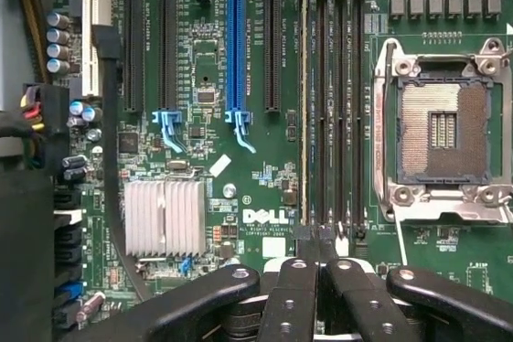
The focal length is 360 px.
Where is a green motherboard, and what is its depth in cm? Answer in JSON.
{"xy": [242, 40], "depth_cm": 20.6}
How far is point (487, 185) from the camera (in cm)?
19.9
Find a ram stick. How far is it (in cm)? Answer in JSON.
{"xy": [304, 100], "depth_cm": 17.9}
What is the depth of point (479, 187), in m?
0.200
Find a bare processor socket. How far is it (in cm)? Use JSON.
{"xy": [443, 127], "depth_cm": 20.2}
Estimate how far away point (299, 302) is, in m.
0.086
